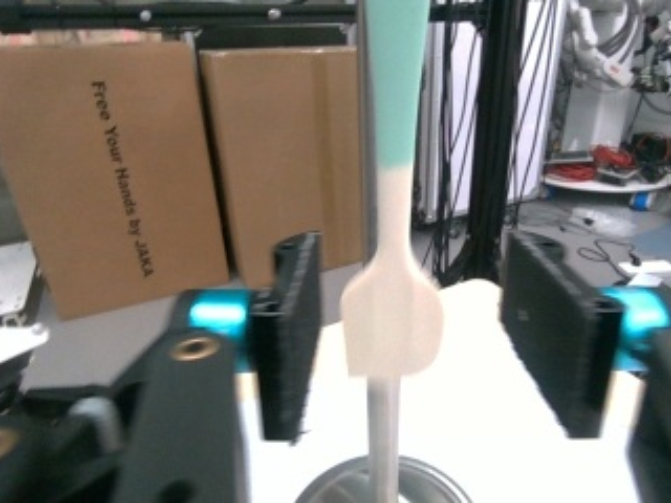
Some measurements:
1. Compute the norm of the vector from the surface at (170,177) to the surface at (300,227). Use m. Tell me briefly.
Looks like 0.53 m.
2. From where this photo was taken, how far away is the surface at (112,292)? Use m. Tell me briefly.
About 1.81 m.
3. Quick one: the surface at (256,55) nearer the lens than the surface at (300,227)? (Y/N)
Y
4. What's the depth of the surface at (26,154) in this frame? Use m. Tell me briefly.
Depth: 1.53 m.
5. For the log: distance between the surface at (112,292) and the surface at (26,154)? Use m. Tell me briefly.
Just about 0.57 m.
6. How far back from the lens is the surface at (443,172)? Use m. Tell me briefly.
1.21 m from the camera.
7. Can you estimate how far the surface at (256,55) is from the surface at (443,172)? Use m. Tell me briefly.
I get 0.84 m.
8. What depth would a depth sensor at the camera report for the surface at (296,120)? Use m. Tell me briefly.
Its depth is about 1.75 m.
